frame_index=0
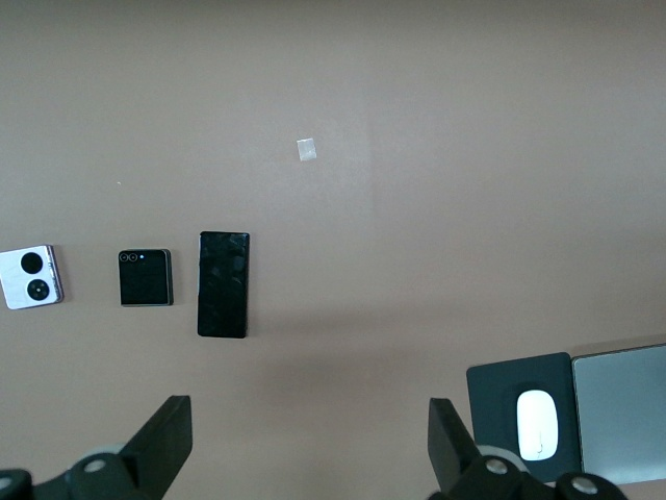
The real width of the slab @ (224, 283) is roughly 7.3 centimetres.
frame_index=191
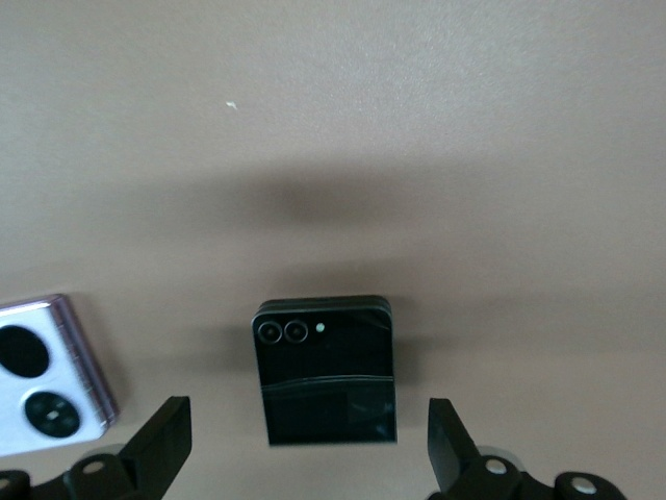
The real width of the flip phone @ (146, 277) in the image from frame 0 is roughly 7.4 centimetres.
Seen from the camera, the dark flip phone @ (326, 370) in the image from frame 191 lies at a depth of 20.7 centimetres.
